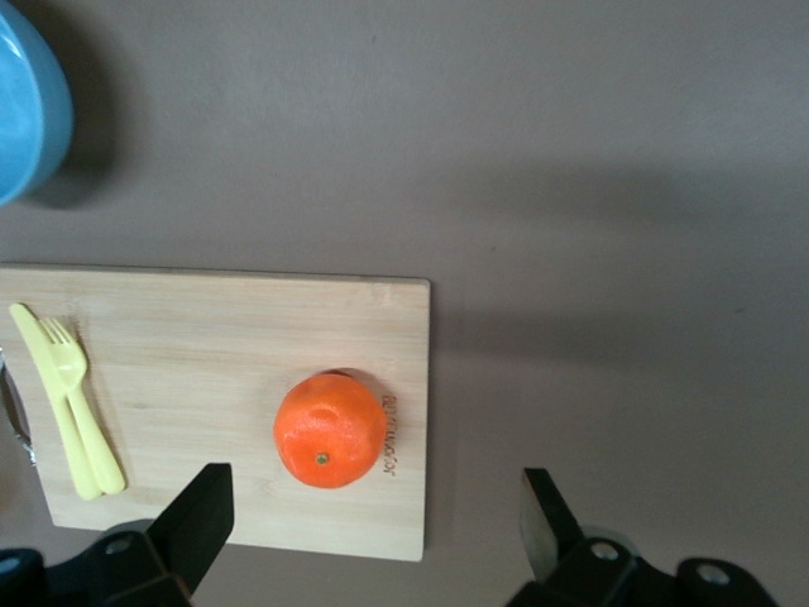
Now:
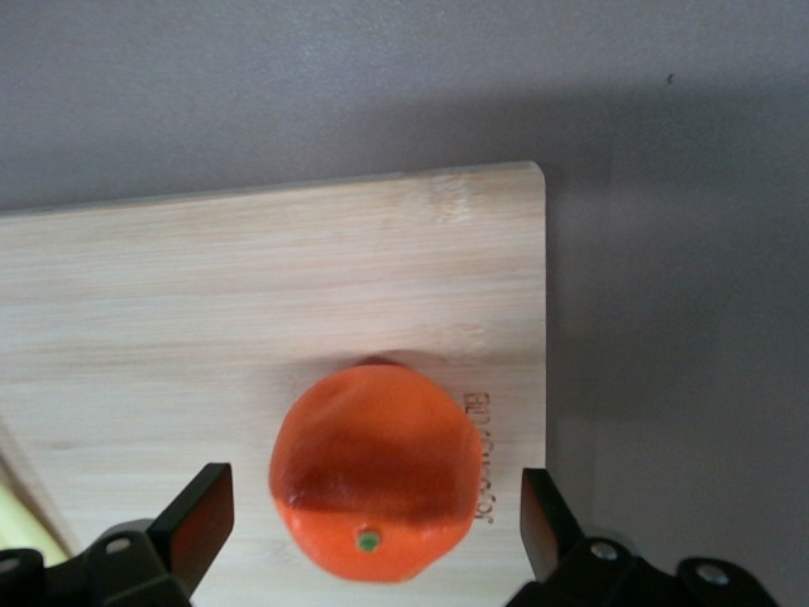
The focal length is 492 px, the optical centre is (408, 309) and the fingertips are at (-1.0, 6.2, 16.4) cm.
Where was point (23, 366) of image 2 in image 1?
[129, 355]
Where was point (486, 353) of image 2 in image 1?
[395, 374]
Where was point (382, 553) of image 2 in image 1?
[328, 466]
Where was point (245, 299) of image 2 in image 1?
[269, 331]
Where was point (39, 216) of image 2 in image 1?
[162, 275]
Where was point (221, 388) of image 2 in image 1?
[247, 380]
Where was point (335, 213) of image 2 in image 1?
[323, 294]
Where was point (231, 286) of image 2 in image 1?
[262, 324]
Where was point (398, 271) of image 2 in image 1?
[353, 326]
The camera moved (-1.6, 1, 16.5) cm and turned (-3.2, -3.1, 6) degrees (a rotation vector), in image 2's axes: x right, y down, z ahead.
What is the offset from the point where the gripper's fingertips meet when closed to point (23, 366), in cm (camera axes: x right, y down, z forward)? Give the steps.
Match in image 1: (129, 355)
Lens distortion: small
Corrected for the turn = (129, 355) rotated by (3.2, 3.1, -6) degrees = (169, 353)
Shift in x = 169 - 23 = 146 px
Pixels from centre = 169 - 408 = -239 px
Depth = (focal length · move right - pixels from centre · move ahead) / shift = (492 · (-1.6) - (-239) · 16.5) / 146 = (-787.2 - (-3943.5)) / 146 = 3156.3 / 146 = 21.6 cm
Right of the camera ≈ -17.1 cm
Down from the camera ≈ 2.5 cm
Offset = (right, down, depth) - fingertips = (-17.1, 2.5, 21.6) - (-1.0, 6.2, 16.4) = (-16.1, -3.7, 5.2) cm
Between the fingers? no
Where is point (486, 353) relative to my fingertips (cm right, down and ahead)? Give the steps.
Match in image 1: (395, 374)
Lens distortion: small
Corrected for the turn = (395, 374) rotated by (3.2, 3.1, -6) degrees = (427, 346)
Shift in x = 427 - 486 = -59 px
Pixels from centre = 427 - 408 = 19 px
Depth = (focal length · move right - pixels from centre · move ahead) / shift = (492 · (-1.6) - 19 · 16.5) / (-59) = (-787.2 - 313.5) / (-59) = -1100.7 / (-59) = 18.7 cm
Right of the camera = (x - centre x) · depth / focal length = (486 - 408) · 18.7 / 492 = 3.0 cm
Down from the camera = (y - centre y) · depth / focal length = (353 - 309) · 18.7 / 492 = 1.7 cm
Offset = (right, down, depth) - fingertips = (3.0, 1.7, 18.7) - (-1.0, 6.2, 16.4) = (4.0, -4.5, 2.3) cm
Between the fingers? no
